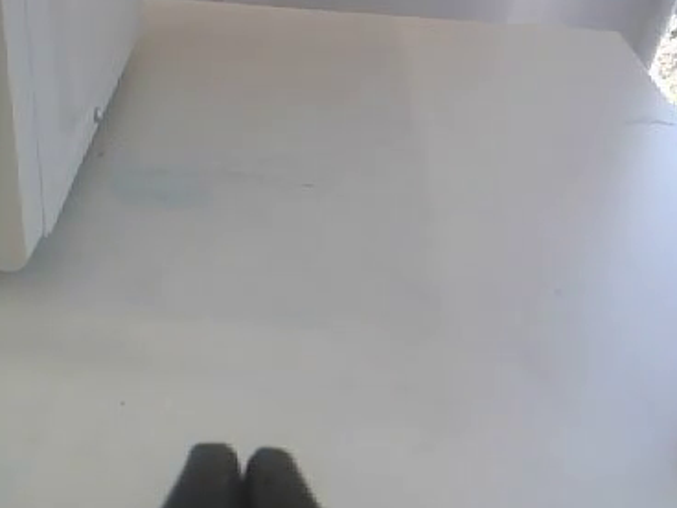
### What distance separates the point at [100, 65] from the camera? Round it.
~50 cm

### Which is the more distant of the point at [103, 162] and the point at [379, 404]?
The point at [103, 162]

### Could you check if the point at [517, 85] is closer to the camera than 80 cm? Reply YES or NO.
YES

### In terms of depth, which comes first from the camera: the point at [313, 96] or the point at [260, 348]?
The point at [260, 348]

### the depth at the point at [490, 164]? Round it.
~53 cm

